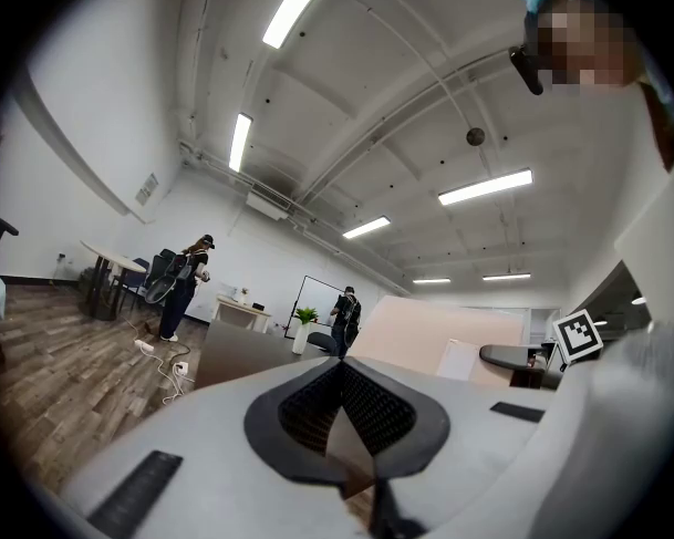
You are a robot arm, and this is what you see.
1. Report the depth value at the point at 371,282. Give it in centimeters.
597.6 cm.
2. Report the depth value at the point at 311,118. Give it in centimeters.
204.2 cm.
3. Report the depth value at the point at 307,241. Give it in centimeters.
468.4 cm.
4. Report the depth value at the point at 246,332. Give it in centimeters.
105.6 cm.
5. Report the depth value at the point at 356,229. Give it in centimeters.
343.8 cm.
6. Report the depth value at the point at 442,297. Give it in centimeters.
551.7 cm.
